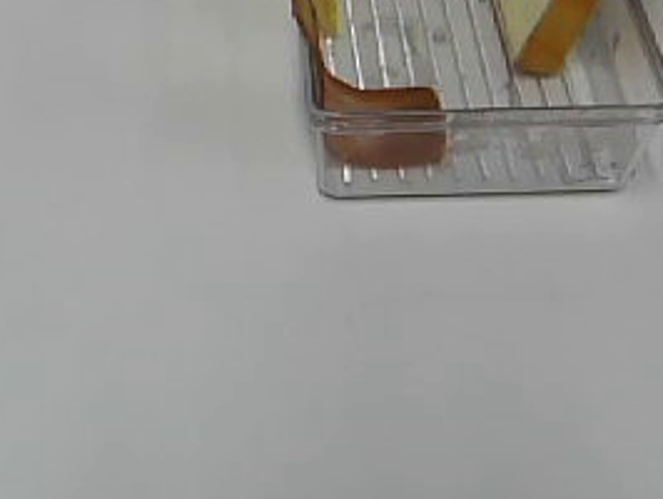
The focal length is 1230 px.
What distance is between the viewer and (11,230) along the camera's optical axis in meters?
0.460

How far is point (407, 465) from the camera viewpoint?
40.7 centimetres

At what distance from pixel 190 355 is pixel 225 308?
0.025 metres

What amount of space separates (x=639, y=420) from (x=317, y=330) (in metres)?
0.113

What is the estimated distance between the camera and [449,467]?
40.8 centimetres

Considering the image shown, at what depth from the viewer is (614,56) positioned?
0.511 metres

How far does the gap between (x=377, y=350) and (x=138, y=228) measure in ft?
0.342

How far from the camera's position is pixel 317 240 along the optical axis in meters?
0.469

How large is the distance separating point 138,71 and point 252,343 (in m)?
0.151

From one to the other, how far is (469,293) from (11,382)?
16.8cm

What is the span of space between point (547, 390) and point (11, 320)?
190 millimetres

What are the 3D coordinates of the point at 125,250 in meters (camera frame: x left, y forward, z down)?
(0.077, 0.458, 0.000)

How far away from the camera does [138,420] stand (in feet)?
1.346

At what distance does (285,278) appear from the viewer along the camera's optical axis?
45.5 cm

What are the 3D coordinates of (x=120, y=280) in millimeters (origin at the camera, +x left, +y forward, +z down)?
(78, 448, 12)

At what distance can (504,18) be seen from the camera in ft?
1.780

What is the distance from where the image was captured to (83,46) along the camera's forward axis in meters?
0.530

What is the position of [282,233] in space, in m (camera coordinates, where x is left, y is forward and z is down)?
(0.019, 0.469, -0.006)
